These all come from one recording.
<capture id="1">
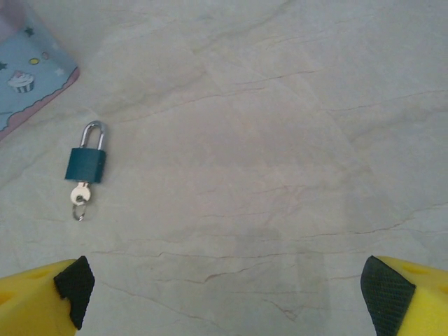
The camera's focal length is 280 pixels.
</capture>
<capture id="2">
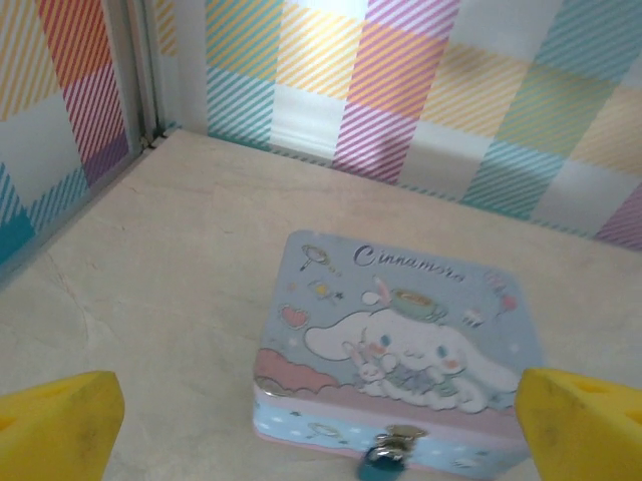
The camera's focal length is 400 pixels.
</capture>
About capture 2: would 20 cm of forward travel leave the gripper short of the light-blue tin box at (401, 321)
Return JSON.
{"answer": false}
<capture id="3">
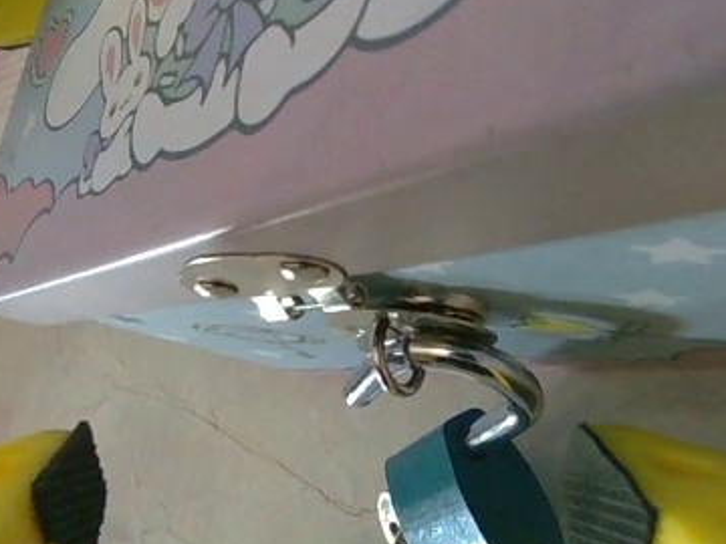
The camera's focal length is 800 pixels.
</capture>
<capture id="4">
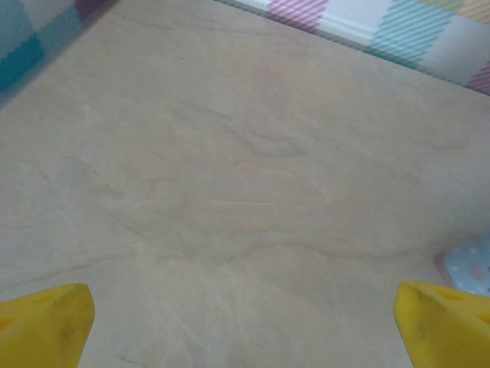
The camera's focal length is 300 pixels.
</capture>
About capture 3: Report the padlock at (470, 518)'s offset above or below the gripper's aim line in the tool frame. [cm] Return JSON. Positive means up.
{"up_cm": -1.5}
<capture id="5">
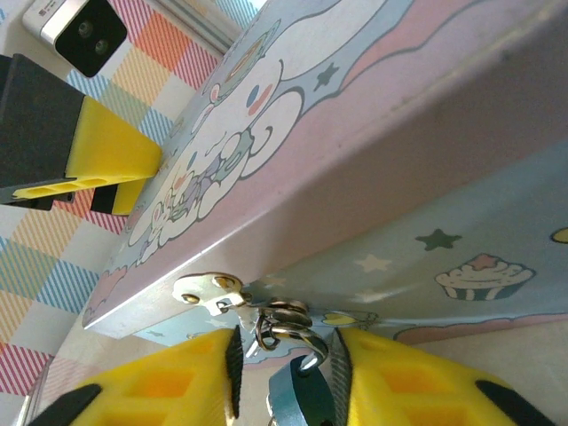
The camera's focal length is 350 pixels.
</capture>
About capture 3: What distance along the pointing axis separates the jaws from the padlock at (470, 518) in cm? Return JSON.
{"answer_cm": 0.6}
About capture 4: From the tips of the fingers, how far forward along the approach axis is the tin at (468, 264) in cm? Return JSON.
{"answer_cm": 14.5}
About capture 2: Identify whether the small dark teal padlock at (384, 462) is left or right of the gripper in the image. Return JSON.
{"answer": "right"}
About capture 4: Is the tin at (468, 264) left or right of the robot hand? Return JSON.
{"answer": "right"}
